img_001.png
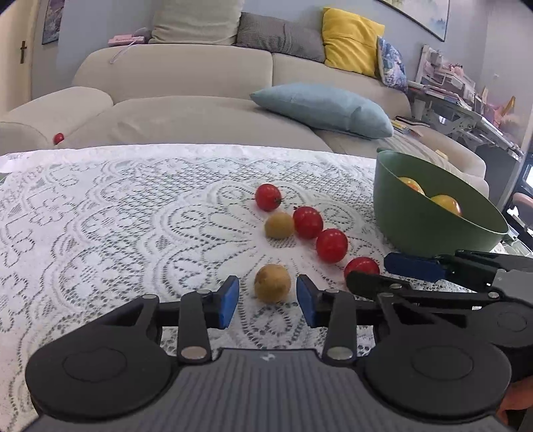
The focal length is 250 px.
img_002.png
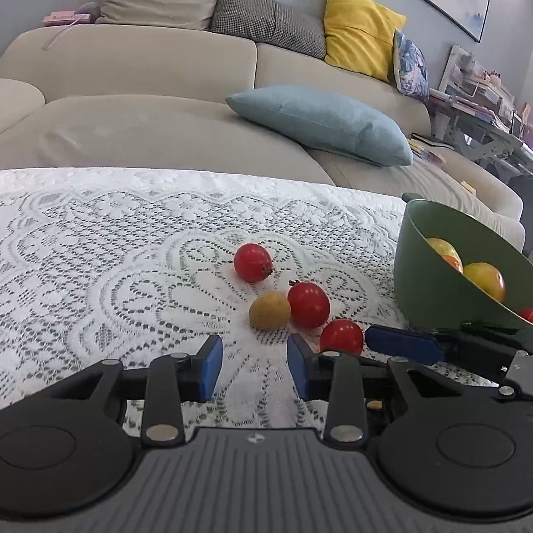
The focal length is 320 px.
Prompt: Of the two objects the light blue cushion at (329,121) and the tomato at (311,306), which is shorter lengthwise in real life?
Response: The tomato

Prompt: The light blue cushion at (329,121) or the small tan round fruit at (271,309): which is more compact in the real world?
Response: The small tan round fruit

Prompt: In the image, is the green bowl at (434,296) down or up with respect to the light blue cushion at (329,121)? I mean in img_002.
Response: Down

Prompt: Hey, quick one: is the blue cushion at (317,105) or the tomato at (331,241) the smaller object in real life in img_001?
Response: The tomato

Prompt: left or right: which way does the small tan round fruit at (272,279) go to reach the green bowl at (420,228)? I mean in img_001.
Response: Right

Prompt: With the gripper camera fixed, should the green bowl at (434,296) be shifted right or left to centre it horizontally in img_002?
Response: Left

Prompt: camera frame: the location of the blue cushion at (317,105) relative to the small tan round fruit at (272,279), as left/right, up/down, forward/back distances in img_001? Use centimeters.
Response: Right by 14.2 cm; up by 38.5 cm; forward by 50.0 cm

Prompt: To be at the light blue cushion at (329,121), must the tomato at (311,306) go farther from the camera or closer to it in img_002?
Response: Farther

